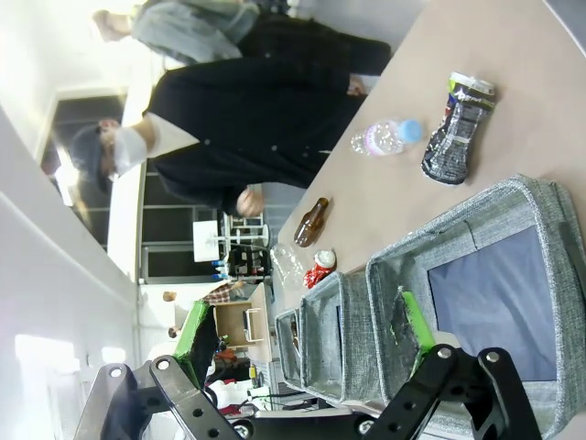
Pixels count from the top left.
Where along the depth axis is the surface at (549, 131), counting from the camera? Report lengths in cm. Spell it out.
Twenty-five centimetres.
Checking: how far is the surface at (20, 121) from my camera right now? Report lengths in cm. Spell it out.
Two hundred ninety-seven centimetres.
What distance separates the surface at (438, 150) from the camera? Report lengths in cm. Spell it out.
Thirty-five centimetres.
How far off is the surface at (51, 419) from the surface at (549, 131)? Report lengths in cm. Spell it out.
Three hundred five centimetres.
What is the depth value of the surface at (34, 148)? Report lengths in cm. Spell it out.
Three hundred thirty-six centimetres.
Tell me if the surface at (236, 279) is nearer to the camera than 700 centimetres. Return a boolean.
True
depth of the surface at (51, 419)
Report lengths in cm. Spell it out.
One hundred seventy-eight centimetres.
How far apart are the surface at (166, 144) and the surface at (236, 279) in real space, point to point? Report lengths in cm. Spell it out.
Three hundred eighty-three centimetres.
